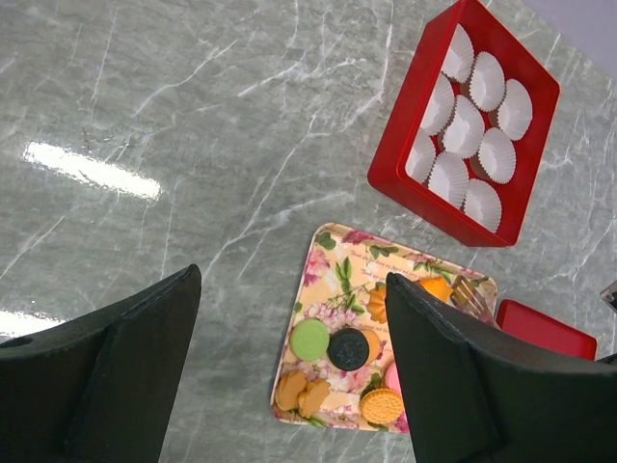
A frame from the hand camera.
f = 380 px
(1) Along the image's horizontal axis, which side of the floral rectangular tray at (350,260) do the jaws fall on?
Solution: left
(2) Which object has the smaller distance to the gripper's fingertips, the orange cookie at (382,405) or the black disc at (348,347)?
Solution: the black disc
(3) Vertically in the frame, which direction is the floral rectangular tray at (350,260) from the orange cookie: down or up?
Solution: up
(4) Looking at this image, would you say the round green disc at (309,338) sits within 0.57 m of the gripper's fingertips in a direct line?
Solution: yes
